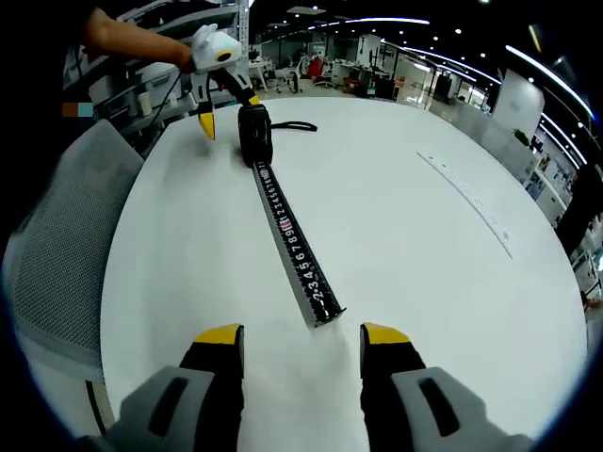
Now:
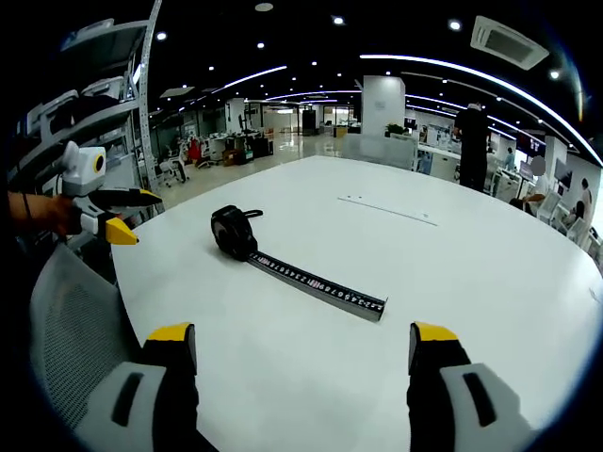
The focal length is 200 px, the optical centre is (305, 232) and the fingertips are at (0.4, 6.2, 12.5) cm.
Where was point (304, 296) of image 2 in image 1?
[267, 232]
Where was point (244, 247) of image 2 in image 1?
[255, 150]
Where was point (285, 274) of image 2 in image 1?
[268, 197]
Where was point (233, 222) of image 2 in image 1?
[258, 120]
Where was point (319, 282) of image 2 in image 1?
[292, 225]
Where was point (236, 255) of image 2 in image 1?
[246, 158]
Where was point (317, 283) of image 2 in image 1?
[287, 226]
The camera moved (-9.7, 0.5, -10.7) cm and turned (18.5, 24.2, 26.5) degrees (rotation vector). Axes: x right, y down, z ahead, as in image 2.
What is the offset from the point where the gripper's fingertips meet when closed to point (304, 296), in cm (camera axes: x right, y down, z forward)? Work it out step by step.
Match in image 1: (267, 232)
Lens distortion: small
Corrected for the turn = (267, 232) rotated by (-18.5, -24.2, -26.5) degrees = (184, 350)
Disparity in x = 184 - 304 = -120 px
Pixels from centre = 184 - 305 = -121 px
Depth = (focal length × move right - pixels from centre × move ahead) / disparity = (200 × (-9.7) - (-121) × (-10.7)) / (-120) = (-1940 - 1294.7) / (-120) = -3234.7 / (-120) = 27.0 cm
Right of the camera ≈ 0.0 cm
Down from the camera ≈ 8.8 cm
From the fingertips = (right, down, depth) - fingertips = (0.0, 8.8, 27.0) - (0.4, 6.2, 12.5) = (-0.4, 2.6, 14.5) cm
If I closed now, would that point be between the fingertips? no
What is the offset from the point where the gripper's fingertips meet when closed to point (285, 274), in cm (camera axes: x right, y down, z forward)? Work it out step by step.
Match in image 1: (268, 197)
Lens distortion: small
Corrected for the turn = (268, 197) rotated by (-18.5, -24.2, -26.5) degrees = (169, 308)
Disparity in x = 169 - 285 = -116 px
Pixels from centre = 169 - 305 = -136 px
Depth = (focal length × move right - pixels from centre × move ahead) / disparity = (200 × (-9.7) - (-136) × (-10.7)) / (-116) = (-1940 - 1455.2) / (-116) = -3395.2 / (-116) = 29.3 cm
Right of the camera = (x - centre x) × depth / focal length = (285 - 305) × 29.3 / 200 = -2.9 cm
Down from the camera = (y - centre y) × depth / focal length = (274 - 232) × 29.3 / 200 = 6.2 cm
From the fingertips = (right, down, depth) - fingertips = (-2.9, 6.2, 29.3) - (0.4, 6.2, 12.5) = (-3.3, 0.0, 16.8) cm
If I closed now, would that point be between the fingertips? no
